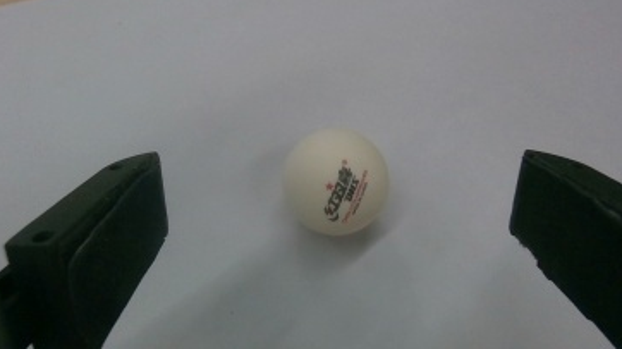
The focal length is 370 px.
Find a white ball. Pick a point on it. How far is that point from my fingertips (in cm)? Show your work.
Where the fingertips would meet: pixel (332, 167), depth ~ 11.4 cm
White ball: pixel (334, 172), depth ~ 12.4 cm
Forward = object depth - fingertip depth = 12.4 - 11.4 = 1.0 cm
Right of the fingertips ~ 0.1 cm
Down from the fingertips ~ 0.2 cm
Straight-line distance = sqrt(forward**2 + right**2 + down**2) = sqrt(1.0**2 + 0.1**2 + 0.2**2) = 1.0 cm
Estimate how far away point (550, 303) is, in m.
0.14
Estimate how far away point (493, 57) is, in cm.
23.2
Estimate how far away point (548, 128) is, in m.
0.20
